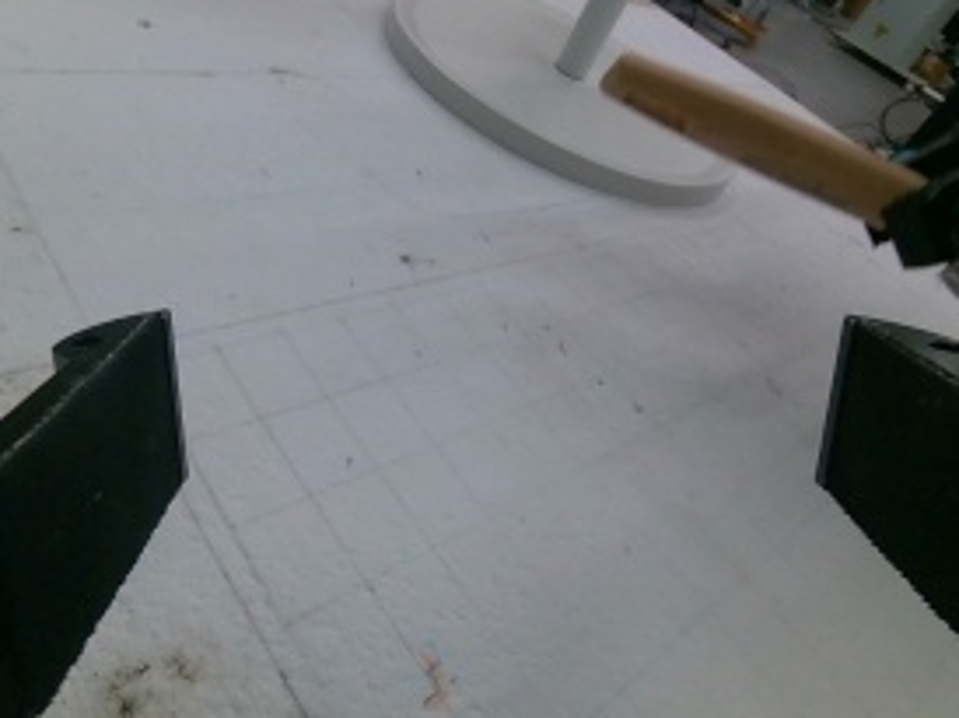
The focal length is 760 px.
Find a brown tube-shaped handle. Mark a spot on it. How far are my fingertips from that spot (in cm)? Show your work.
Where the fingertips would meet: at (491, 365), depth ≈ 11.4 cm
Brown tube-shaped handle: at (740, 127), depth ≈ 23.7 cm
Ahead = object depth − fingertip depth = 23.7 − 11.4 = 12.3 cm
Right of the fingertips ≈ 8.8 cm
Down from the fingertips ≈ -6.6 cm
Distance = √(ahead² + right² + down²) = √(12.3² + 8.8² + (-6.6)²) = 16.5 cm
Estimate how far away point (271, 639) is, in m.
0.148
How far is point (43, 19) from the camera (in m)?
0.281
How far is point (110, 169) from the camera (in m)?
0.233
